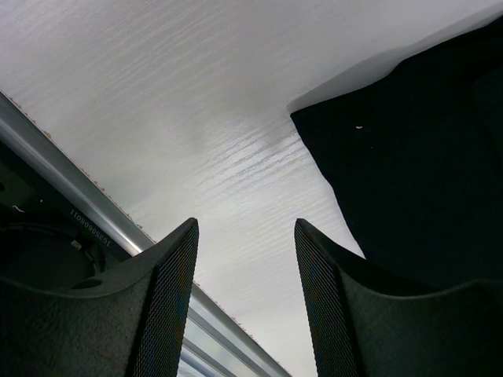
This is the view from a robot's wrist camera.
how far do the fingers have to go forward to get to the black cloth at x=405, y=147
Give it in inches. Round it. Around 2 inches to go.
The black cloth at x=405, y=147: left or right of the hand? From what I can see, right.
